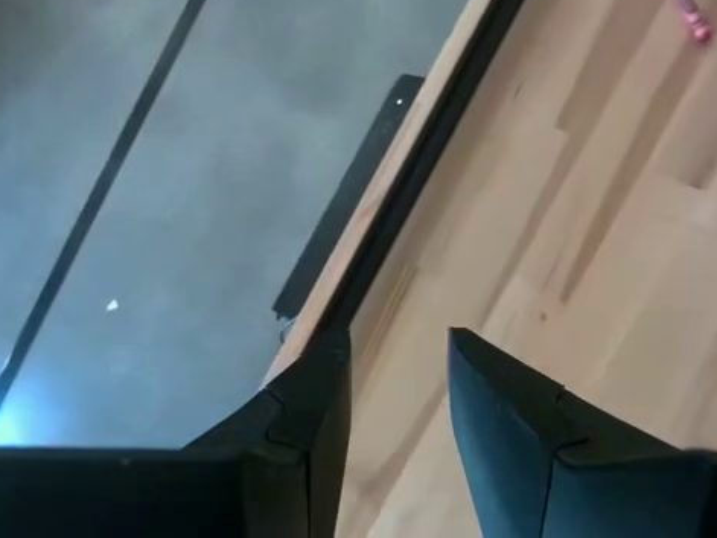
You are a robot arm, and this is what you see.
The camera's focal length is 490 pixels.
Question: What lateral offset do the fingertips have to make up to be aligned with the pink crayon located at (693, 17)?
Answer: 23 cm right

Question: In the direction the gripper is pointing, how far off is the pink crayon located at (693, 17)?
Answer: 30 cm

Question: Vertically, in the gripper's view, how far is the pink crayon located at (693, 17) from the jaws' center line?
Answer: 11 cm up

